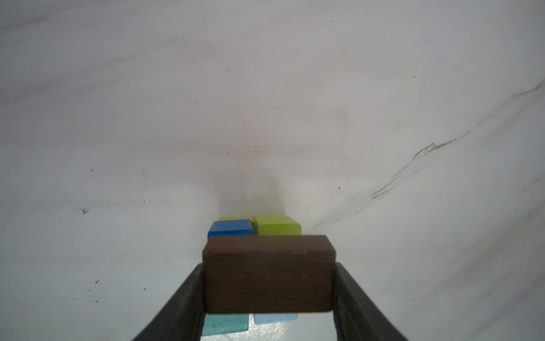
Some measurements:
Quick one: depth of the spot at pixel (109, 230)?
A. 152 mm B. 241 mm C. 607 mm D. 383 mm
A. 152 mm
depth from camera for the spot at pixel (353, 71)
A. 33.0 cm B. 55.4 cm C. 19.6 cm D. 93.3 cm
C. 19.6 cm
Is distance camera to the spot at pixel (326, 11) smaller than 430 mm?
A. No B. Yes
B. Yes
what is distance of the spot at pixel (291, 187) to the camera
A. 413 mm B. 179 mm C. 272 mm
B. 179 mm
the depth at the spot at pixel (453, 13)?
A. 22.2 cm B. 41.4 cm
A. 22.2 cm
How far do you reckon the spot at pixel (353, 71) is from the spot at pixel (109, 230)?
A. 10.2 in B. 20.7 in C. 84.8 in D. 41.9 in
A. 10.2 in
